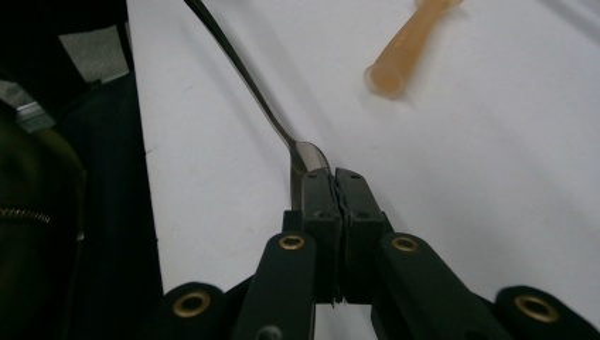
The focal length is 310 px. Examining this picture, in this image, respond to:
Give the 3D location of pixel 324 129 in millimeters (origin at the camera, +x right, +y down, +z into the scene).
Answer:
(12, -20, 152)

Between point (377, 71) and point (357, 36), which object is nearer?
point (377, 71)

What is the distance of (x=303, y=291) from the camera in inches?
2.12

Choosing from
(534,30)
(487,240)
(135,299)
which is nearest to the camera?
(487,240)

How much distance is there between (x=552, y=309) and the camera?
51 millimetres

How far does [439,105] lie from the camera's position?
5.86 inches

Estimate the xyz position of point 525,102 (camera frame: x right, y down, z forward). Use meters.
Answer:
(0.105, -0.031, 0.142)

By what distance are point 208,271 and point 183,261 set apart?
1.3cm

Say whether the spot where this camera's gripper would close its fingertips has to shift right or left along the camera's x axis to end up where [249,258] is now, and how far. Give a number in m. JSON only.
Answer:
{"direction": "left", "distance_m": 0.029}

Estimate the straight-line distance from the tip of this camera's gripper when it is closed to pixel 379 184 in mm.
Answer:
34

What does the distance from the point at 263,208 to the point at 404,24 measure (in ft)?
0.397

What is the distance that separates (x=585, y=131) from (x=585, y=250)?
0.054 metres

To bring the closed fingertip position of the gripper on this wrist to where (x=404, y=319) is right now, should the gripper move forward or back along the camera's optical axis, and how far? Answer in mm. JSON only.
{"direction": "back", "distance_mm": 54}

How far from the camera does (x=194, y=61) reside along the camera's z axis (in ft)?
0.630

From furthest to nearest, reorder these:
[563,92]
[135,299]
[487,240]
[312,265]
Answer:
1. [135,299]
2. [563,92]
3. [487,240]
4. [312,265]

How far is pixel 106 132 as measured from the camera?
0.218m

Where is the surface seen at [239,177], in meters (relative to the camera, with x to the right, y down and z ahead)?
(-0.028, 0.004, 0.146)

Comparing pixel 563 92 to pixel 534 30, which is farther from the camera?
pixel 534 30

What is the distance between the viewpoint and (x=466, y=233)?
11.9cm

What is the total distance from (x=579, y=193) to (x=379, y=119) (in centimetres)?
8.4

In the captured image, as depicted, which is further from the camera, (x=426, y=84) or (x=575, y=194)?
(x=426, y=84)

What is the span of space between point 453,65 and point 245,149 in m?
0.116

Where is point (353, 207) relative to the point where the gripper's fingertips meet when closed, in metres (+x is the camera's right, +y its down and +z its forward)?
(0.005, 0.003, -0.034)

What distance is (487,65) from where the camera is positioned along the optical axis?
156 millimetres

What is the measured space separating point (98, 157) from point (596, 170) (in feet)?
0.897

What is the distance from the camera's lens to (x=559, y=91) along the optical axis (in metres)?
0.142

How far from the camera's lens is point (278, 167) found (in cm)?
14.5
